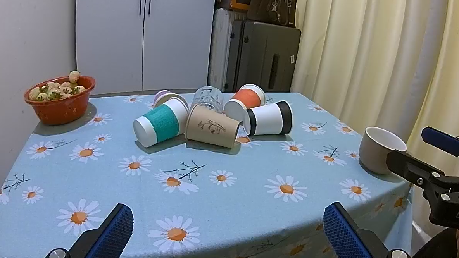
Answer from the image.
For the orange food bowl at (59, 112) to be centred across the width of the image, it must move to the right.
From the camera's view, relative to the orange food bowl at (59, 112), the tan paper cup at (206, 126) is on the right.
